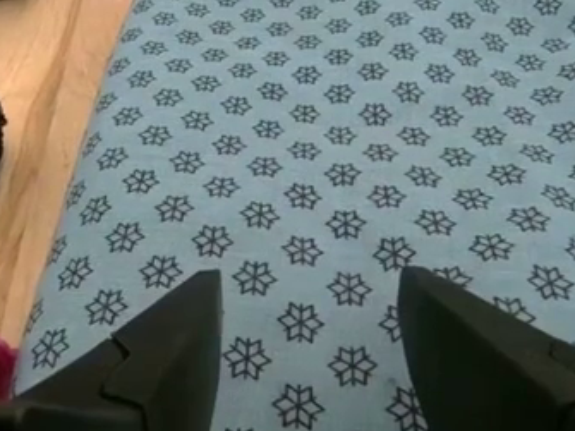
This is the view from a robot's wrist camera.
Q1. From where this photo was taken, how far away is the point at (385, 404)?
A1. 114 millimeters

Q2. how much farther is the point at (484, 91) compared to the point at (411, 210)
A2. 27 millimeters

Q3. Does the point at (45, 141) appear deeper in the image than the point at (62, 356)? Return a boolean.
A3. true

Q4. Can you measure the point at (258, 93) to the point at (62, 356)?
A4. 99 millimeters

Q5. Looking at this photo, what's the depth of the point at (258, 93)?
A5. 177 millimeters

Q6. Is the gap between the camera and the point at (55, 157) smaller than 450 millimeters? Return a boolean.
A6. true

